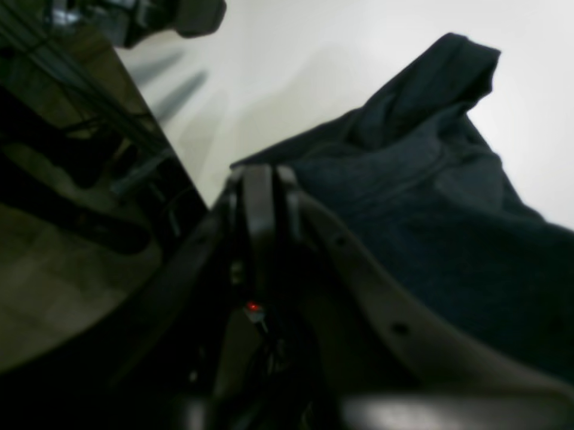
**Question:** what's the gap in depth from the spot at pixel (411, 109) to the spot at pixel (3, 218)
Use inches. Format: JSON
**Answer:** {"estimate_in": 41.6}

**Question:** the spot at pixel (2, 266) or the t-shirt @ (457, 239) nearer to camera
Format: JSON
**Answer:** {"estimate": "t-shirt @ (457, 239)"}

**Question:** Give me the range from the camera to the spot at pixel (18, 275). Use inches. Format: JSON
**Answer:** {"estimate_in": 46.9}

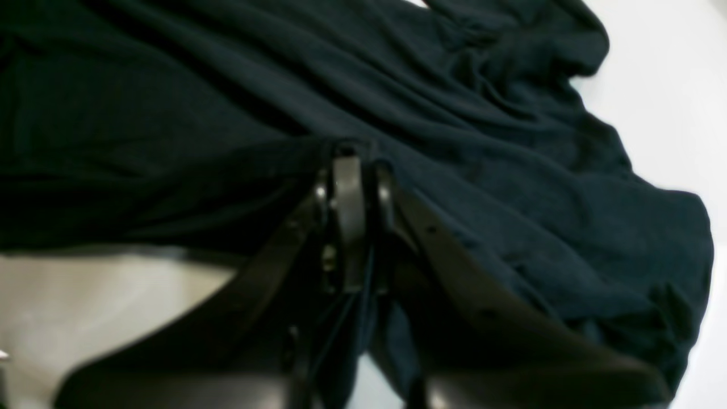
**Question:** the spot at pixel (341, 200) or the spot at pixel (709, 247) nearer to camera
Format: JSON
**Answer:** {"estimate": "spot at pixel (341, 200)"}

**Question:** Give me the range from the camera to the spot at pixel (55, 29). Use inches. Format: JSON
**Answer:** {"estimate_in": 7.7}

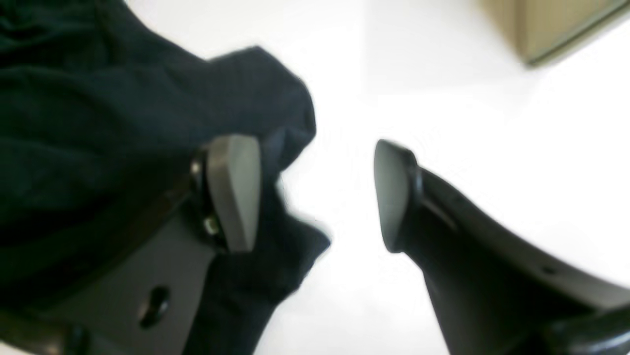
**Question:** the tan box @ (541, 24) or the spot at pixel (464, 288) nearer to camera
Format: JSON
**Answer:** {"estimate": "spot at pixel (464, 288)"}

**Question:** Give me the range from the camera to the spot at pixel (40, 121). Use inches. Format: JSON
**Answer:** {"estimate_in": 5.8}

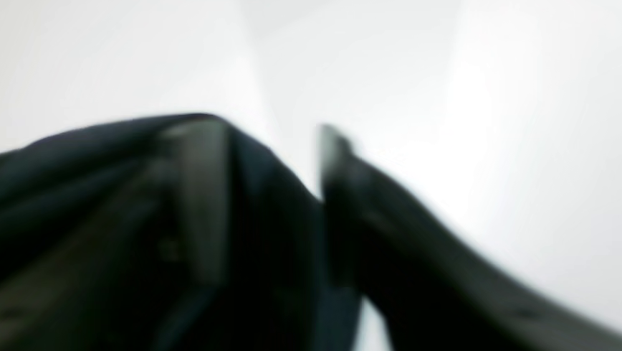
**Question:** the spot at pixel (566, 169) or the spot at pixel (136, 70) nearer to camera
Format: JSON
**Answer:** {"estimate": "spot at pixel (136, 70)"}

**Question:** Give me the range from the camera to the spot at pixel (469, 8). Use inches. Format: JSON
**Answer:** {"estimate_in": 10.6}

